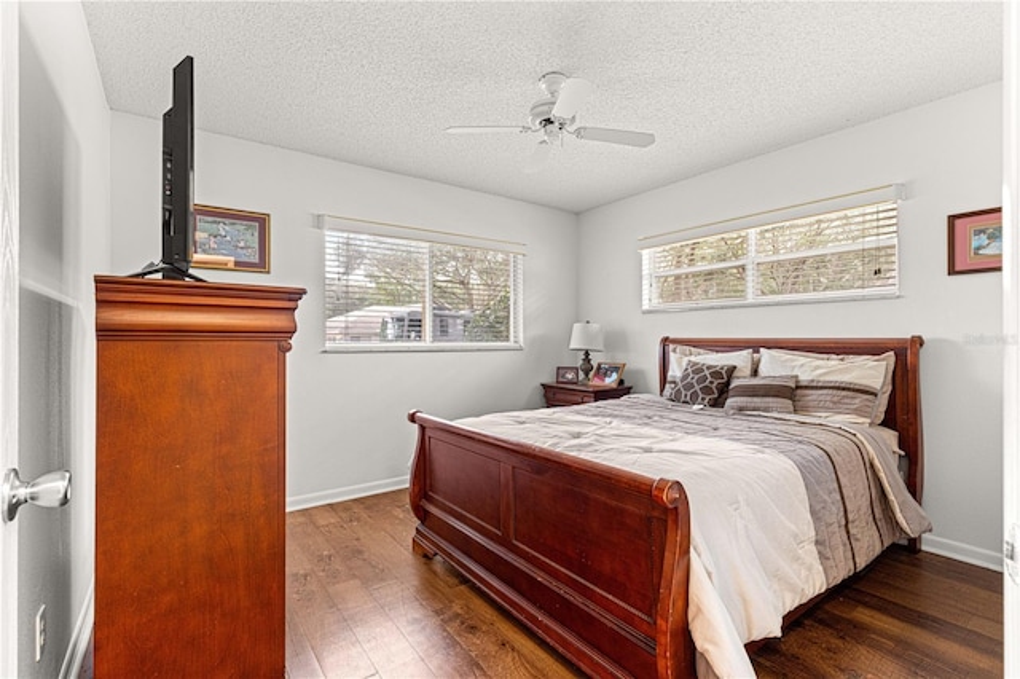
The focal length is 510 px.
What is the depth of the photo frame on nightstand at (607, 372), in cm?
456.2
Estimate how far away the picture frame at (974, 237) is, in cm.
268.0
